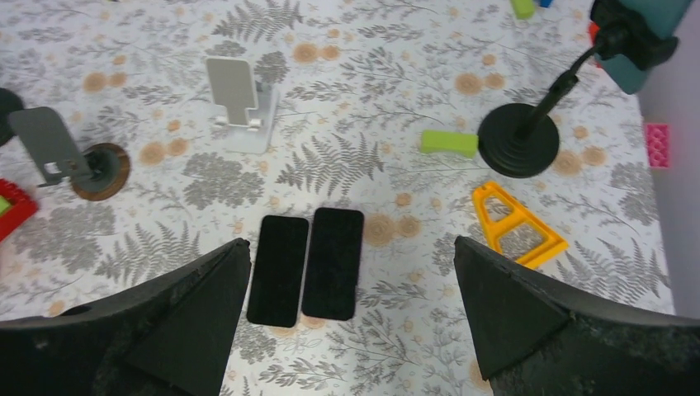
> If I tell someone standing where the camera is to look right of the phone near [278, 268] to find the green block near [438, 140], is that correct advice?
yes
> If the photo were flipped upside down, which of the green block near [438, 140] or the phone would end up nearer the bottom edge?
the green block
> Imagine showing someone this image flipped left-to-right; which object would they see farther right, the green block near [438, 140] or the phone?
the phone
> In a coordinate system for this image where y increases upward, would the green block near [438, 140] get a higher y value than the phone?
yes
